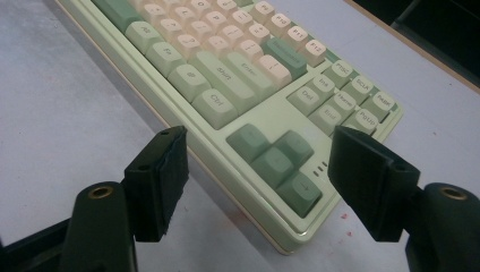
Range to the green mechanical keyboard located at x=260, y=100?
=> About 0.158 m from the camera.
